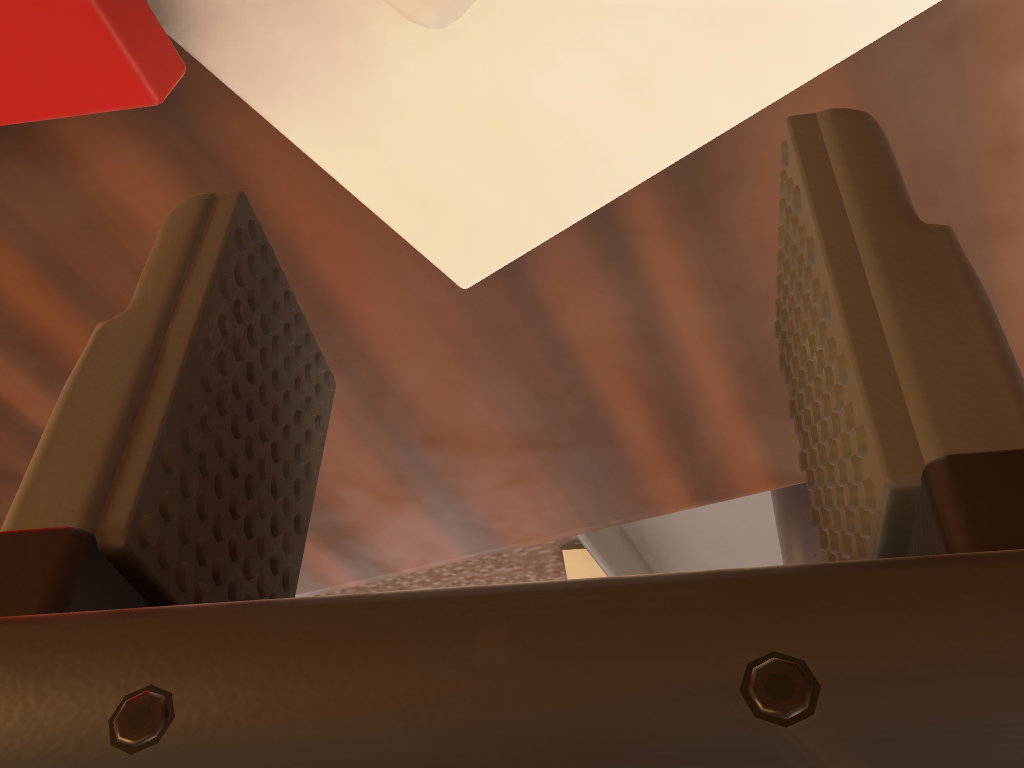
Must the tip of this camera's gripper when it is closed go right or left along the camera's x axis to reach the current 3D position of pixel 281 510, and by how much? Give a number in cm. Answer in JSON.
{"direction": "left", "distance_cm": 3.2}

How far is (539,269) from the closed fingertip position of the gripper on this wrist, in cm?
18.0

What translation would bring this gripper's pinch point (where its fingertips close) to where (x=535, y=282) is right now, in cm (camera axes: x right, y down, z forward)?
(0.5, -1.7, 18.3)

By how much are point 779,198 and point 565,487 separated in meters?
0.159

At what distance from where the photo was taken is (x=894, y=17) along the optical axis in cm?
22.4

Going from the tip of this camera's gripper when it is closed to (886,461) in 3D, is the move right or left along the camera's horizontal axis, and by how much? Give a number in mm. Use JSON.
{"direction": "right", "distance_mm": 28}

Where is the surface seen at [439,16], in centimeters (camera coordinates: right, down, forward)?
(-1.3, -6.8, 18.0)

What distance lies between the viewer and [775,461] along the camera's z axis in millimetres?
381

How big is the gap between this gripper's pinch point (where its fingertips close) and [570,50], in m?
0.121

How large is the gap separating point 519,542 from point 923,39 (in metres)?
0.263

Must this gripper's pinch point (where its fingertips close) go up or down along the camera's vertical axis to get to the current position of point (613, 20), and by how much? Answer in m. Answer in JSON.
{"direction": "up", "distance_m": 0.069}

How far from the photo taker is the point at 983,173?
0.907 feet

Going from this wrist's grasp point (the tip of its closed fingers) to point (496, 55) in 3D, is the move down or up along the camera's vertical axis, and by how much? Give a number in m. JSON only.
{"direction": "up", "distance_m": 0.064}

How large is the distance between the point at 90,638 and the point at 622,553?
140.1 centimetres

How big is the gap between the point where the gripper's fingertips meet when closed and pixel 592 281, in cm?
18.4

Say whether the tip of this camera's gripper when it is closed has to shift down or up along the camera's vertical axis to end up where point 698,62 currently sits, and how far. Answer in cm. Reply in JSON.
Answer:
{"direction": "up", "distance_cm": 6.2}

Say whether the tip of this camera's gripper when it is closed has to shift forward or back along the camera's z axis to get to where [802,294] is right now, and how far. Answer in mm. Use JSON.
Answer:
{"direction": "back", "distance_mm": 20}

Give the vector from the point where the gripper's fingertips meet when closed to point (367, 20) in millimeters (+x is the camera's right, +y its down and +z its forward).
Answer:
(-36, -70, 98)

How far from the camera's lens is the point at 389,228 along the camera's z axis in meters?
0.298

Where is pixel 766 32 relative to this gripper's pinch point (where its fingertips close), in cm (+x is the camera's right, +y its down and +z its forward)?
(5.7, -6.7, 9.7)
